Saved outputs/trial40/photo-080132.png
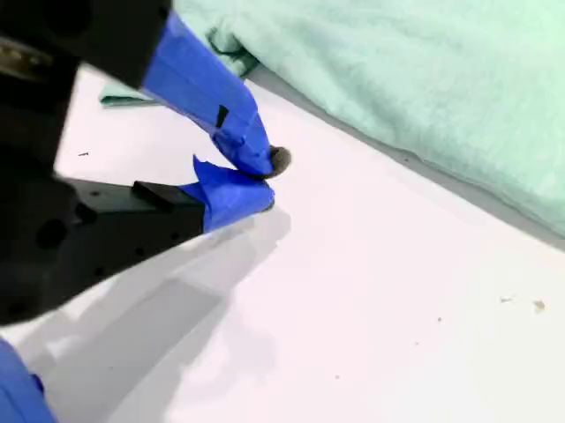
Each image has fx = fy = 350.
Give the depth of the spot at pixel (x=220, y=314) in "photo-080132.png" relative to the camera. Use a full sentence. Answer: The scene depth at the spot at pixel (x=220, y=314) in "photo-080132.png" is 103 mm.
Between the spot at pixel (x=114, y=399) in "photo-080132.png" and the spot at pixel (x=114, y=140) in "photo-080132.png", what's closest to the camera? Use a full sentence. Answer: Between the spot at pixel (x=114, y=399) in "photo-080132.png" and the spot at pixel (x=114, y=140) in "photo-080132.png", the one closer to the camera is the spot at pixel (x=114, y=399) in "photo-080132.png".
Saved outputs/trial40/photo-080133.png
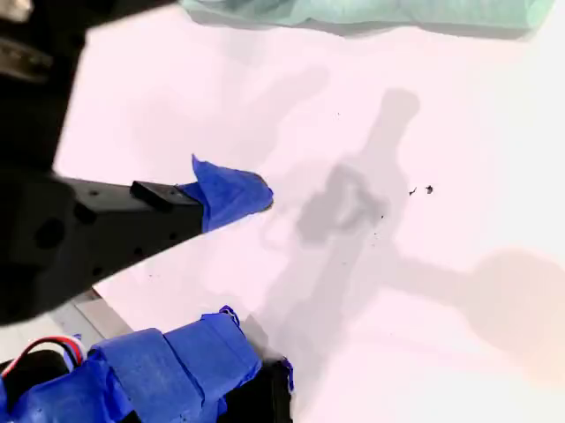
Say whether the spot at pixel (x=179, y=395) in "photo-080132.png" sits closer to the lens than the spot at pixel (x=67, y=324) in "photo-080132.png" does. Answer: Yes.
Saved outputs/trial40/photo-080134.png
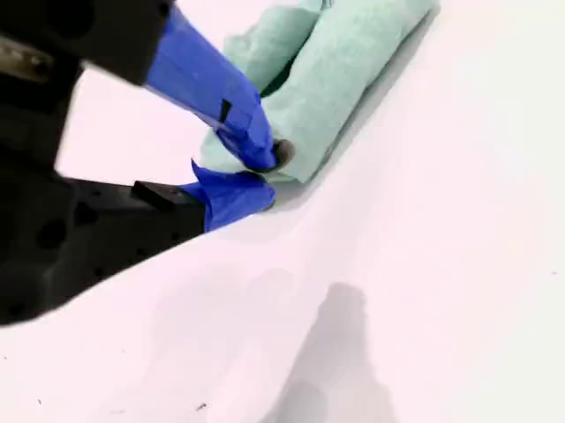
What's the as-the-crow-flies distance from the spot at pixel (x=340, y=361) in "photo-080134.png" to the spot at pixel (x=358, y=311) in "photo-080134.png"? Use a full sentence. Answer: The straight-line distance between the spot at pixel (x=340, y=361) in "photo-080134.png" and the spot at pixel (x=358, y=311) in "photo-080134.png" is 18 mm.
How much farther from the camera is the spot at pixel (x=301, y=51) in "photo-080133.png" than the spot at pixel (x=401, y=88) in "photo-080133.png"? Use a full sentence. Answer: The additional distance from the camera to the spot at pixel (x=301, y=51) in "photo-080133.png", beyond the spot at pixel (x=401, y=88) in "photo-080133.png", is 32 mm.
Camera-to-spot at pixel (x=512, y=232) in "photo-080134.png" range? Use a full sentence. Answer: The distance from the camera to the spot at pixel (x=512, y=232) in "photo-080134.png" is 108 mm.
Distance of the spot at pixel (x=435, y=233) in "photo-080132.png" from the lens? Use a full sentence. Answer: The distance from the camera to the spot at pixel (x=435, y=233) in "photo-080132.png" comes out to 97 mm.
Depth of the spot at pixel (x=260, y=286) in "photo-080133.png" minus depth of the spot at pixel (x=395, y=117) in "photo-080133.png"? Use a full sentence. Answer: The depth gap between the spot at pixel (x=395, y=117) in "photo-080133.png" and the farther spot at pixel (x=260, y=286) in "photo-080133.png" is 57 mm.
